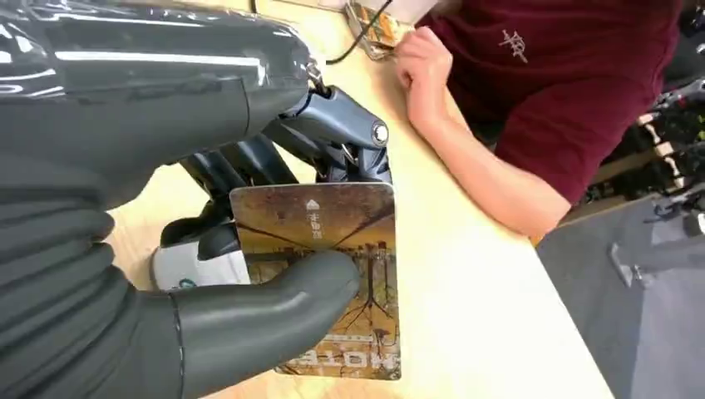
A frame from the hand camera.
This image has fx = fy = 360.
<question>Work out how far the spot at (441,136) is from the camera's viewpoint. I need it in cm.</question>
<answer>35.2cm</answer>
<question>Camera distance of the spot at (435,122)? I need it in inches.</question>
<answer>13.8in</answer>
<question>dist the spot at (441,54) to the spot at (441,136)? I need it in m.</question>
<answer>0.078m</answer>
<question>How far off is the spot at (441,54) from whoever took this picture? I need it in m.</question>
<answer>0.342m</answer>
